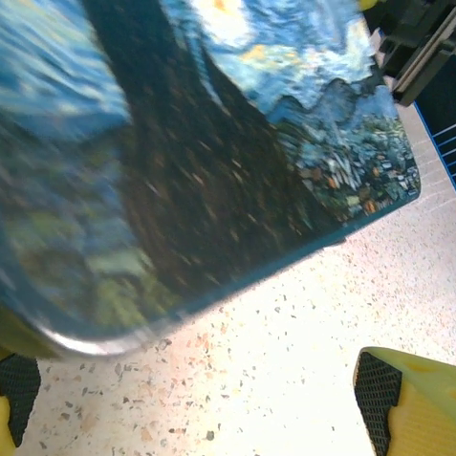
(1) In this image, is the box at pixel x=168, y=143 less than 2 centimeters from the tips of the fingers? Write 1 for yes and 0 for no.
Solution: 0
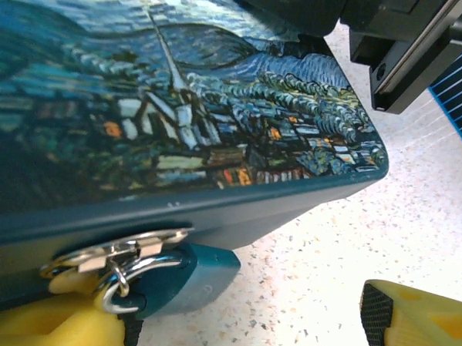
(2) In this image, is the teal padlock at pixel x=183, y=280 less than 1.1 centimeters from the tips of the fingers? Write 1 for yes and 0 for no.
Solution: 0
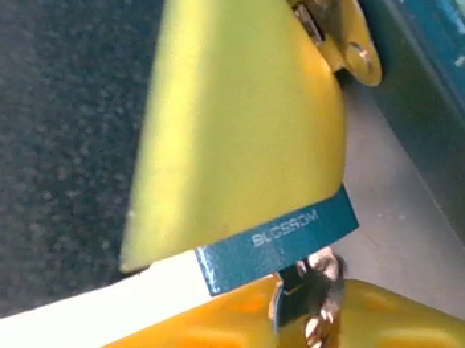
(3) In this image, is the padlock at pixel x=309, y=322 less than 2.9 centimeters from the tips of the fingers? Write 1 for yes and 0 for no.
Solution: 1
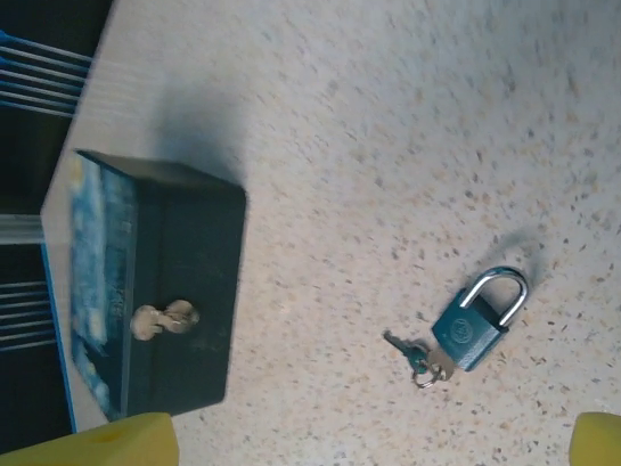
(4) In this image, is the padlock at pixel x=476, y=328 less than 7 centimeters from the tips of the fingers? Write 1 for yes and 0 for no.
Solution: 0
